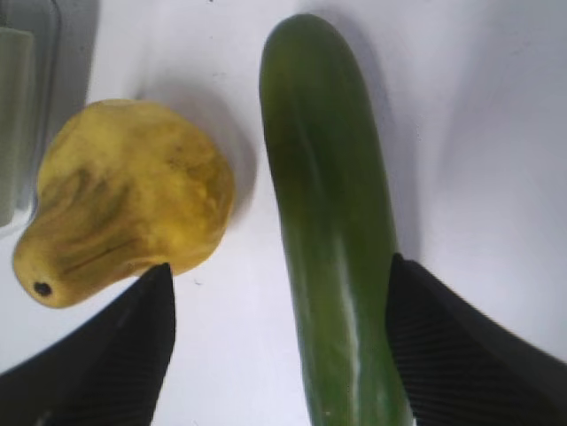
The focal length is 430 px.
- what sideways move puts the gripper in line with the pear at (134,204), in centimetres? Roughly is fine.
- 5 cm left to line up with the pear at (134,204).
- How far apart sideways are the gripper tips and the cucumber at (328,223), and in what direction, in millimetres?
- From here, 16 mm right.
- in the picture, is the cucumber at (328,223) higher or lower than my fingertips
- The cucumber at (328,223) is higher in the picture.
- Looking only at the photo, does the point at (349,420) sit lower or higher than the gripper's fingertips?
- The point at (349,420) is lower in the photo.
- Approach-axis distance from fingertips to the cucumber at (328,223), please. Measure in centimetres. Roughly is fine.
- 3 cm in the pointing direction.
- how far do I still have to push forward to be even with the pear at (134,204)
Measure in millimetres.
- Still 33 mm.
